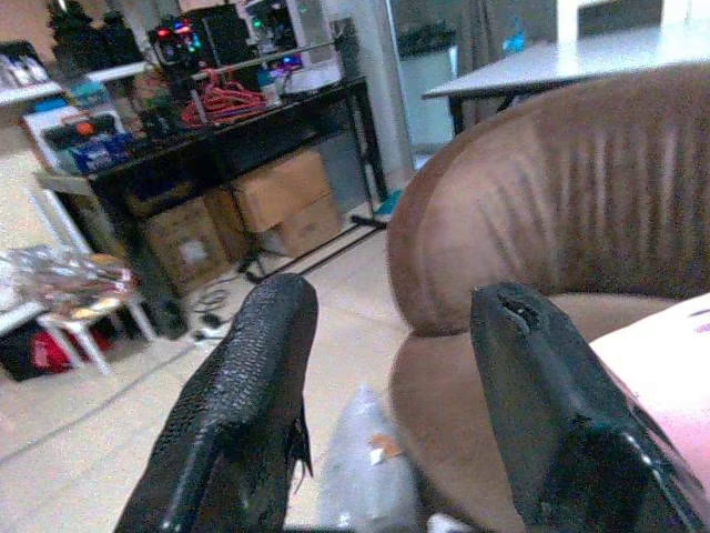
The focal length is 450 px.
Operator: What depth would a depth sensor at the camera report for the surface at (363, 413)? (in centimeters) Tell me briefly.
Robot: Estimated at 74.9 centimetres.
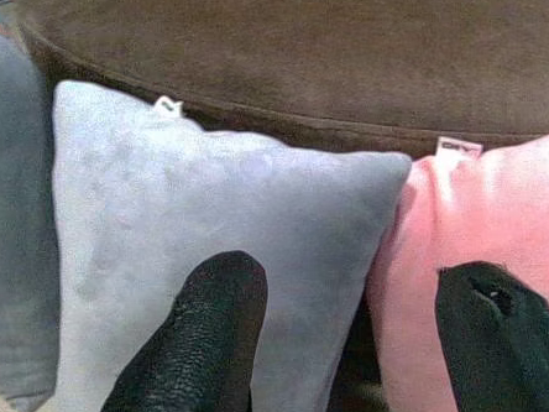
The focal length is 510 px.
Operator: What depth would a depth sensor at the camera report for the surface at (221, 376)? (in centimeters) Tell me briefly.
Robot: Estimated at 6.5 centimetres.
